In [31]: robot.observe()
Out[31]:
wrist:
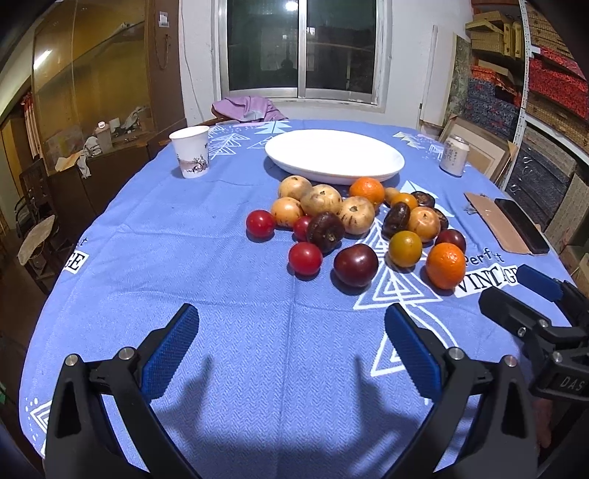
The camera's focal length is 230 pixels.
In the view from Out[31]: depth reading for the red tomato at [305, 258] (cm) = 19.9
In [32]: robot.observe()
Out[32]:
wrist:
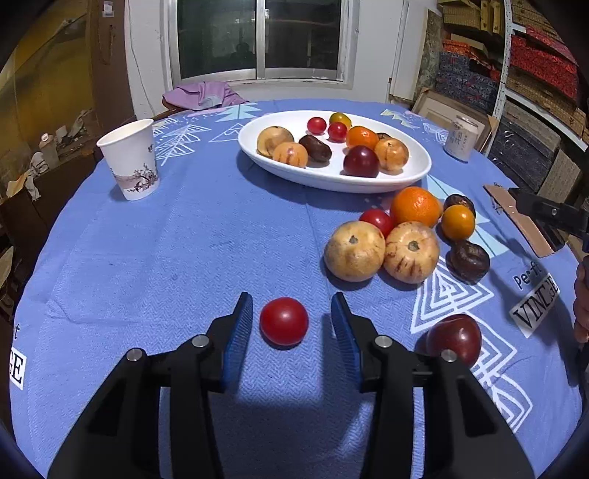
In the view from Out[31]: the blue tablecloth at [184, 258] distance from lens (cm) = 22.2
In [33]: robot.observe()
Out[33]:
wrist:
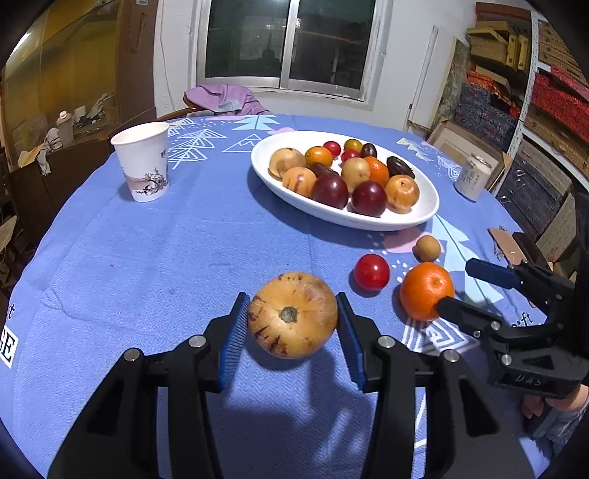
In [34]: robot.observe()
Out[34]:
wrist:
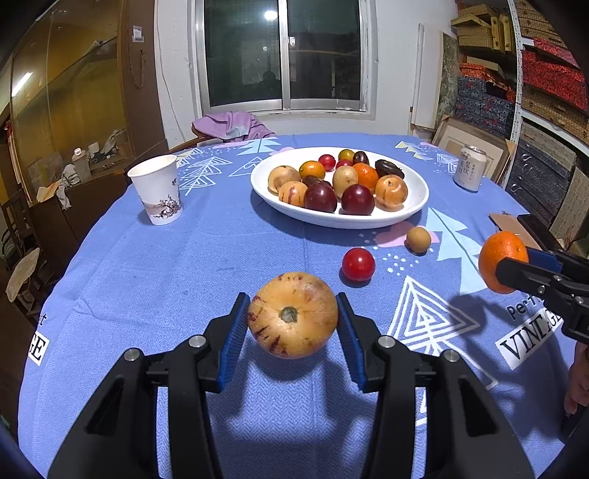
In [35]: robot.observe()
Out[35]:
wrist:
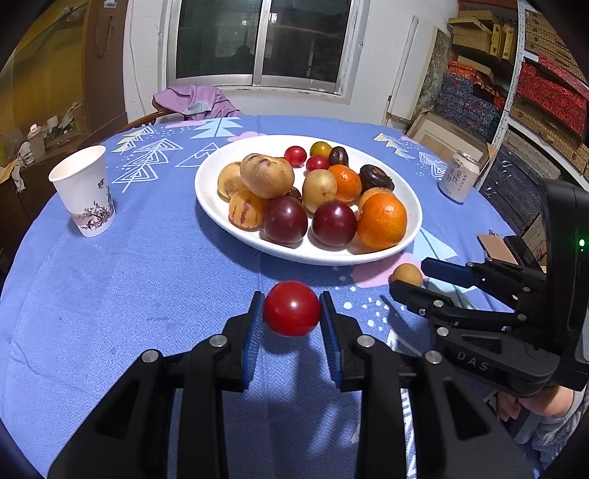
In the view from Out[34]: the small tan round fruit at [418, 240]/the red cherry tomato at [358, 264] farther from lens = small tan round fruit
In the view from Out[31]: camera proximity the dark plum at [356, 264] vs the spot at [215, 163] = dark plum at [356, 264]
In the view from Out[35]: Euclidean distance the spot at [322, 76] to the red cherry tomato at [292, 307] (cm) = 154.1
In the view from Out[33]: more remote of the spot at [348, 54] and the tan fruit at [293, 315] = spot at [348, 54]
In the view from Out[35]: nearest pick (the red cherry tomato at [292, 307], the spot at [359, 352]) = spot at [359, 352]
